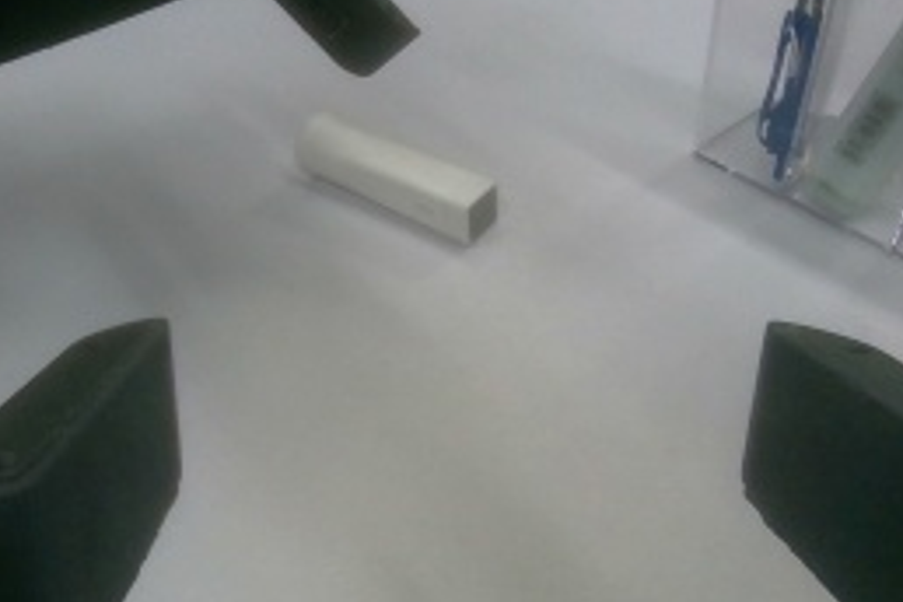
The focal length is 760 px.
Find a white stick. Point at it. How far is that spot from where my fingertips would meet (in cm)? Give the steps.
Where the fingertips would meet: pixel (451, 352), depth ≈ 11.2 cm
White stick: pixel (393, 180), depth ≈ 29.1 cm
Forward = object depth − fingertip depth = 29.1 − 11.2 = 17.9 cm
Right of the fingertips ≈ -0.8 cm
Down from the fingertips ≈ -5.5 cm
Total distance = √(forward² + right² + down²) = √(17.9² + (-0.8)² + (-5.5)²) = 18.7 cm
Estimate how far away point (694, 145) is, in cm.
31.0
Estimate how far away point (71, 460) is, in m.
0.069
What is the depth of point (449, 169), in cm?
28.6
